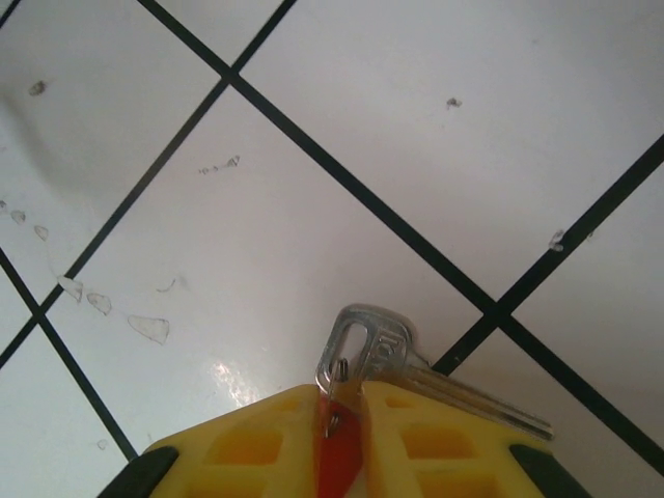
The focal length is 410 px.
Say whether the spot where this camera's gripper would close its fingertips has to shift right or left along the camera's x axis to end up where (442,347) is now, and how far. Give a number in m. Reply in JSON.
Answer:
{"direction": "right", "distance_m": 0.024}

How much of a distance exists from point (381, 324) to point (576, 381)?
43mm

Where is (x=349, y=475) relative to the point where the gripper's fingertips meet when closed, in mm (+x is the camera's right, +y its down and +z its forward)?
(2, 20, 7)

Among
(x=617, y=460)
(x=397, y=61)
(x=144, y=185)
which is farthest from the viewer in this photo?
(x=144, y=185)

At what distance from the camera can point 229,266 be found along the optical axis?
115 millimetres

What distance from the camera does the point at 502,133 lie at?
0.10 metres

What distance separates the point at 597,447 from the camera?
0.08 meters

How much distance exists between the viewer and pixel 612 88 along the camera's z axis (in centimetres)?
9.0

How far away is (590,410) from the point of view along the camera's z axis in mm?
85

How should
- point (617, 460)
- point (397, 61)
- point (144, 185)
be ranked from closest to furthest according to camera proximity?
point (617, 460)
point (397, 61)
point (144, 185)

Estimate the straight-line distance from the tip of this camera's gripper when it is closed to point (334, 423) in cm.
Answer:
1.2

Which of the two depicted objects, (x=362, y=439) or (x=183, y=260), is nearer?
(x=362, y=439)

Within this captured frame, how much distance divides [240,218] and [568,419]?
93mm

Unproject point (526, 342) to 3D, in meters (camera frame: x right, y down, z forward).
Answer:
(0.043, 0.020, 0.090)

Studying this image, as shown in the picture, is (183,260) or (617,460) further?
(183,260)

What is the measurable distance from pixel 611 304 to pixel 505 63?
0.198 feet

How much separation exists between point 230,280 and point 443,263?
0.06 meters

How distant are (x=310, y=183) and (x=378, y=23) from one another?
0.152ft

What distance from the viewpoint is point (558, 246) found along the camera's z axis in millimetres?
90

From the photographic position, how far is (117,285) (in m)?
0.13

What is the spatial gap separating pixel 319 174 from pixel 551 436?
82 millimetres

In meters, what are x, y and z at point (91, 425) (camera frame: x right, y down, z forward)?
(-0.073, 0.053, 0.124)

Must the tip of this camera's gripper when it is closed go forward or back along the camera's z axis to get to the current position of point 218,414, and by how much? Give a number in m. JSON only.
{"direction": "forward", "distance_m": 0.018}

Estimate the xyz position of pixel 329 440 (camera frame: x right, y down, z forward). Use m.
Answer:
(-0.001, 0.047, 0.102)

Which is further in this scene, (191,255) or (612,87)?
(191,255)

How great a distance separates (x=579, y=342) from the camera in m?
0.09

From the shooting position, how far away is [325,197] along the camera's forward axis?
10.8 centimetres
